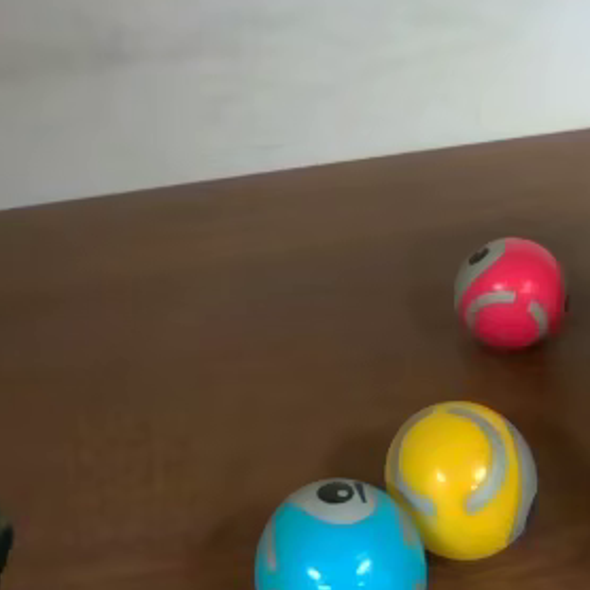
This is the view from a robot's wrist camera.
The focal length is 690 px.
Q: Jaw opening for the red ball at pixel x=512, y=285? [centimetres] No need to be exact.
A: 5 centimeters
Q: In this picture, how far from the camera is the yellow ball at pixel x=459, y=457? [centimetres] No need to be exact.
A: 25 centimeters
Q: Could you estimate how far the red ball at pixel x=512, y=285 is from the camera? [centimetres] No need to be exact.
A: 35 centimeters
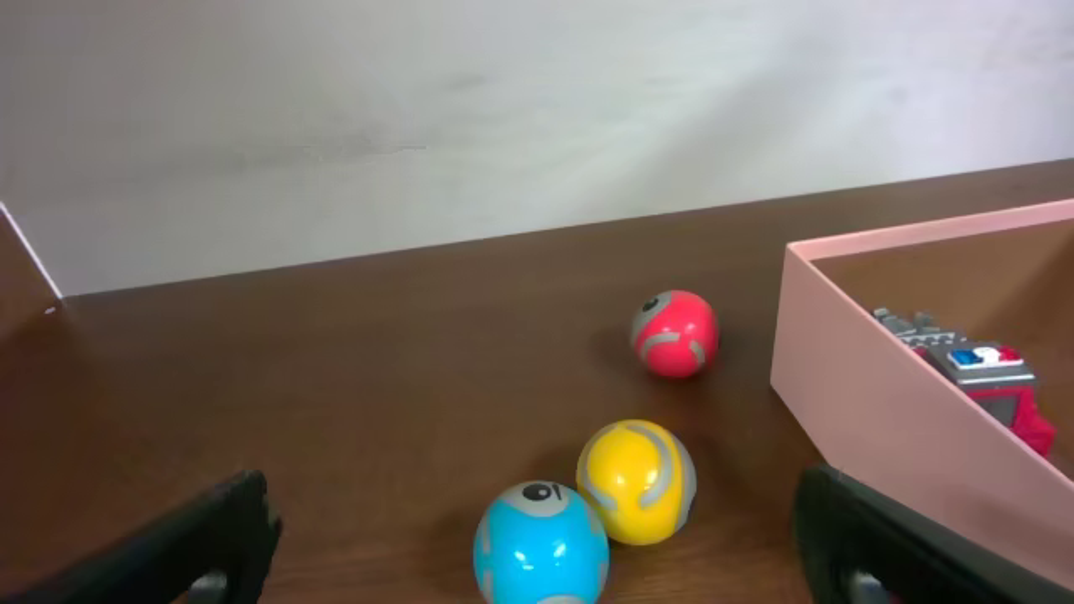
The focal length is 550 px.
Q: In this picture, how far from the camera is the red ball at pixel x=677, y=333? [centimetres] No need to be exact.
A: 35 centimeters
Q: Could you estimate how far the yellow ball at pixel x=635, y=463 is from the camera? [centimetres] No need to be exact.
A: 25 centimeters
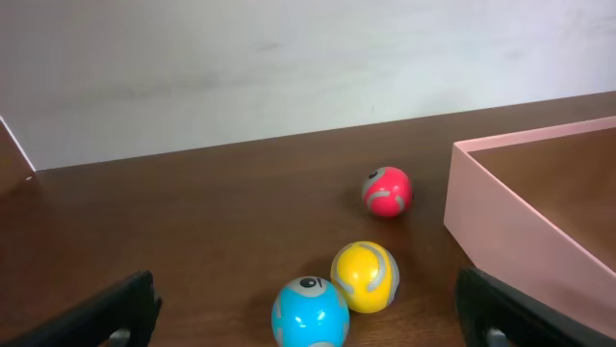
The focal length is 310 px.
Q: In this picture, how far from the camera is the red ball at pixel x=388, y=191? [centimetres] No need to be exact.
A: 35 centimeters
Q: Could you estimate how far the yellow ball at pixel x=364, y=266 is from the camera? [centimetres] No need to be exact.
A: 25 centimeters
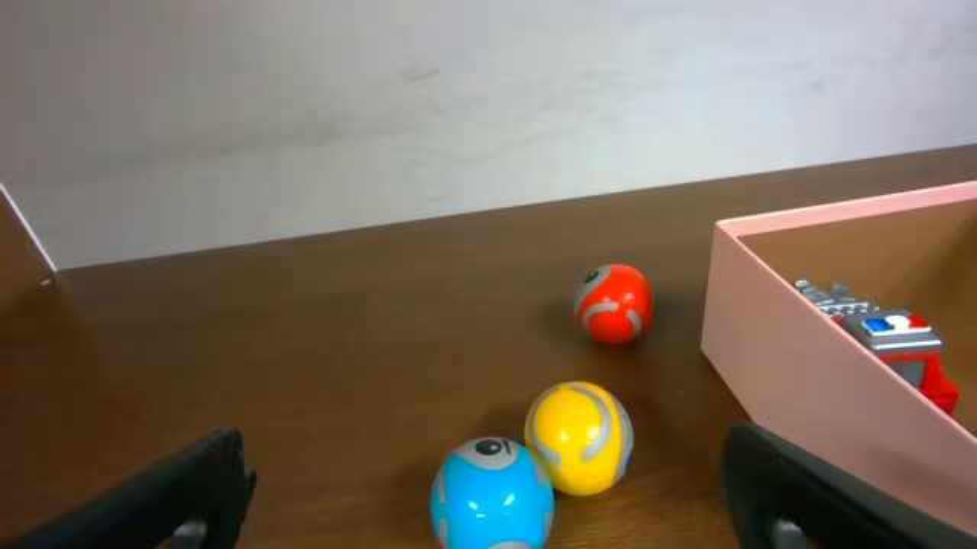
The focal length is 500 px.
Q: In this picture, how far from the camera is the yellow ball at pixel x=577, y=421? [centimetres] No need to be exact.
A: 25 centimeters
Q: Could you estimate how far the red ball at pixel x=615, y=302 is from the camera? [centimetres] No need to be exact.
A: 35 centimeters
